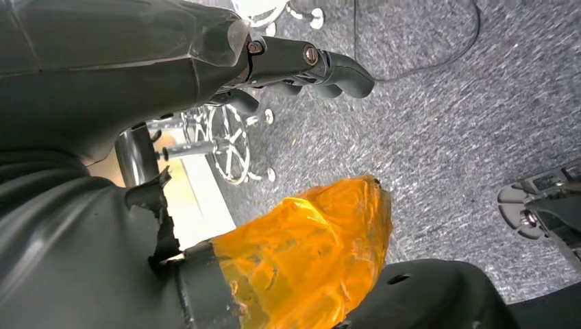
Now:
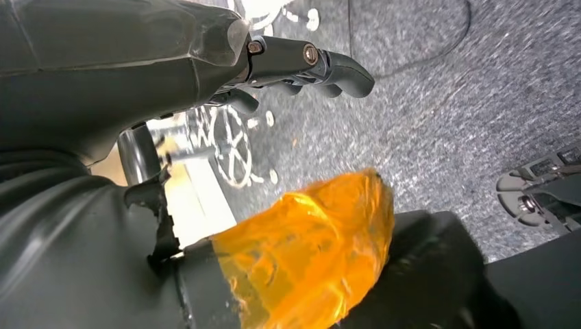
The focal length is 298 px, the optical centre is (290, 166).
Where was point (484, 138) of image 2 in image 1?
[487, 148]
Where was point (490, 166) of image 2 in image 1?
[492, 176]
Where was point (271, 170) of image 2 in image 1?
[269, 168]
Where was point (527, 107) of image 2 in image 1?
[533, 120]
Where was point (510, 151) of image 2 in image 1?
[513, 162]
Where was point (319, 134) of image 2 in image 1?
[319, 135]
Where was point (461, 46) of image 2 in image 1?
[468, 55]
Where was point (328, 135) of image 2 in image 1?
[328, 136]
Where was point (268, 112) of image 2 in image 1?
[267, 110]
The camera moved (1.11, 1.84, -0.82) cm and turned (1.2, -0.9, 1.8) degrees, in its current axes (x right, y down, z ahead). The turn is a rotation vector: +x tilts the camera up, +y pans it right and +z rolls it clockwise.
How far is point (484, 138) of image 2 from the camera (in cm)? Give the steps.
Match in image 1: (487, 148)
Lens distortion: small
Without the rotation = (487, 148) rotated by (-1.2, 0.9, -1.8) degrees = (493, 148)
Parallax in y = 148 - 138 = 10 px
Pixels from centre = 148 - 166 = -18 px
Depth = (focal length * move down - pixels from centre * move ahead) / parallax = (298 * 1.84 - (-18) * (-0.82)) / 10 = (548.32 - 14.76) / 10 = 533.56 / 10 = 53.4 cm
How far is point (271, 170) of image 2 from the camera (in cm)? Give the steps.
Match in image 1: (269, 168)
Lens distortion: small
Without the rotation = (269, 168) rotated by (-1.2, 0.9, -1.8) degrees = (274, 175)
Parallax in y = 175 - 170 = 5 px, too small to triangulate
Depth by eye ≈ 112.3 cm
